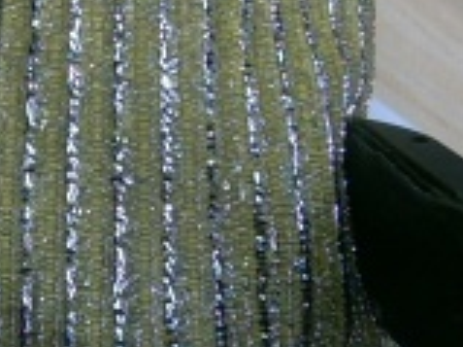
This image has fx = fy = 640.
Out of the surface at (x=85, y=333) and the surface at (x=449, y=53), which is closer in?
The surface at (x=85, y=333)
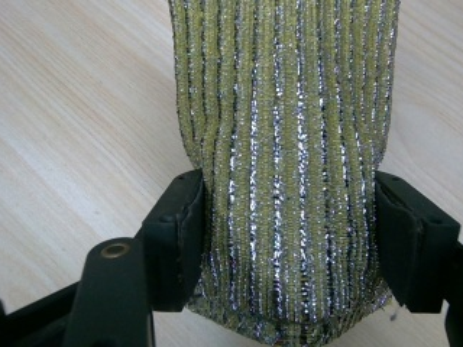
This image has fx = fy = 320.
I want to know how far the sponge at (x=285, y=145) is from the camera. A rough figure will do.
About 78 mm
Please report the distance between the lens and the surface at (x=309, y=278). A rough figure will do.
About 74 mm
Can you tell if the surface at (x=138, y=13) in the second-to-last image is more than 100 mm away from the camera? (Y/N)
N
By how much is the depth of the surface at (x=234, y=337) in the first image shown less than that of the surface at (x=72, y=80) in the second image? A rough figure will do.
98 mm
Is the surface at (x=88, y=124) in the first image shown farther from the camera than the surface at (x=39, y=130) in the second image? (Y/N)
N
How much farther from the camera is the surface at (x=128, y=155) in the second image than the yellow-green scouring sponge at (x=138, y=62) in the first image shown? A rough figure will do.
89 mm
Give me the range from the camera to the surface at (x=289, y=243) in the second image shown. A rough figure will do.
About 75 mm
